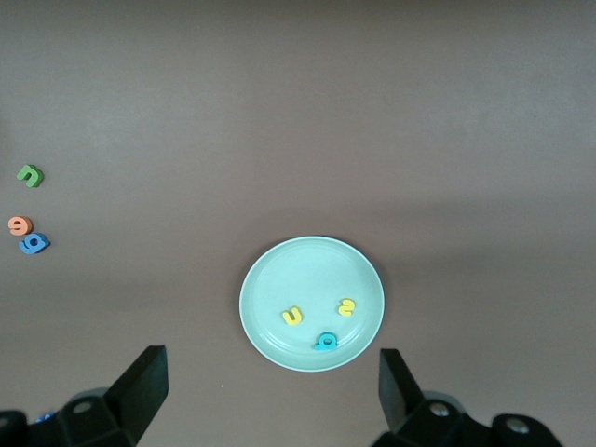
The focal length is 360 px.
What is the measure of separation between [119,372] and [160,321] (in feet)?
0.349

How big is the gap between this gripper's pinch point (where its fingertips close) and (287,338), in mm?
369

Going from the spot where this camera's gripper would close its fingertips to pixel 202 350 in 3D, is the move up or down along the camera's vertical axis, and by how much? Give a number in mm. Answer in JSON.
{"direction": "down", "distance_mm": 124}

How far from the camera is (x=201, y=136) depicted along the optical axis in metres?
0.468

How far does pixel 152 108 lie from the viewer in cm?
46.1

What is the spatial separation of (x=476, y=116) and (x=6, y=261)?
2.192 feet

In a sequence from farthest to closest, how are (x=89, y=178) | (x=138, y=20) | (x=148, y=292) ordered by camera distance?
(x=148, y=292), (x=89, y=178), (x=138, y=20)

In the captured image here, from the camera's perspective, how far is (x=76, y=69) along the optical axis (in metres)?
0.451

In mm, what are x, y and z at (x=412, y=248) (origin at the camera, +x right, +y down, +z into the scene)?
(155, 32, 501)

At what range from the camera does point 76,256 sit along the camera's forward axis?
0.496m

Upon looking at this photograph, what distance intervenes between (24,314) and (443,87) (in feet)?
2.156

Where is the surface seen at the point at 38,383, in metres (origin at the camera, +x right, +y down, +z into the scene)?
(-0.390, 0.236, 0.532)

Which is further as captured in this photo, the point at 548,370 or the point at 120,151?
the point at 548,370

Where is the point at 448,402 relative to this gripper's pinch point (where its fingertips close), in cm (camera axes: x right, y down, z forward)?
(5.5, -0.6, -5.6)

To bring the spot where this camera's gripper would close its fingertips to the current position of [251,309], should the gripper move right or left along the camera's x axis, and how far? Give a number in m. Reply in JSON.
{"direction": "left", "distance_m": 0.057}

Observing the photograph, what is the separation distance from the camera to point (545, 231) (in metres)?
0.499

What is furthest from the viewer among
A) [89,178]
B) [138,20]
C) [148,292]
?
[148,292]

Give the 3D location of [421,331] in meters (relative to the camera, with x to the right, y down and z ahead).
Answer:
(0.177, 0.156, 0.525)

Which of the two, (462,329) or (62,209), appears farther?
(462,329)

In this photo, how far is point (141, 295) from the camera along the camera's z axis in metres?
0.508

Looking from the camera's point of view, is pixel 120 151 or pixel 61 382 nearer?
pixel 120 151

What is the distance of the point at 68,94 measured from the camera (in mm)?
456

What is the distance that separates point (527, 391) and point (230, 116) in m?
0.594

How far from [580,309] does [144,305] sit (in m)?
0.632

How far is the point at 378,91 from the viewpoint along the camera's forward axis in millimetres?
462

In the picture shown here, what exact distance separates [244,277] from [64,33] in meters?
0.384

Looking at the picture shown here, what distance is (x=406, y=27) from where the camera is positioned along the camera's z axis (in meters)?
0.448
